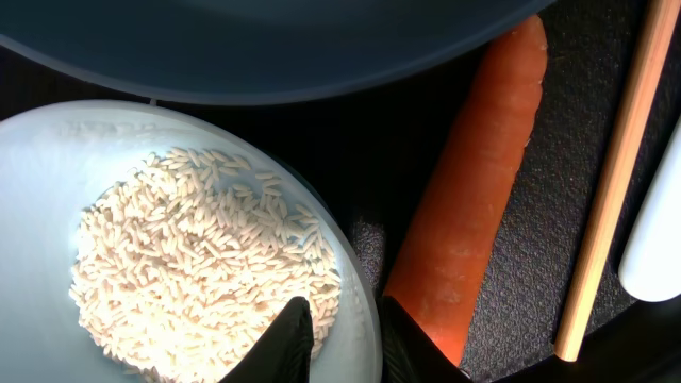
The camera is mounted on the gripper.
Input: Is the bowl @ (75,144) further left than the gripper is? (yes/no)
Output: Yes
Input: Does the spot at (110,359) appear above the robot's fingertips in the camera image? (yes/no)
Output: No.
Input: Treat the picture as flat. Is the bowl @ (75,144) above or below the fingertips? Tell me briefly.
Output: In the picture, the bowl @ (75,144) is above the fingertips.
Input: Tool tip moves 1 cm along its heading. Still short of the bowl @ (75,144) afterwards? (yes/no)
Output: Yes
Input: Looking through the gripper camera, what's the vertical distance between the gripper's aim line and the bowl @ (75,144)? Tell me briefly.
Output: Roughly 4.1 cm up.
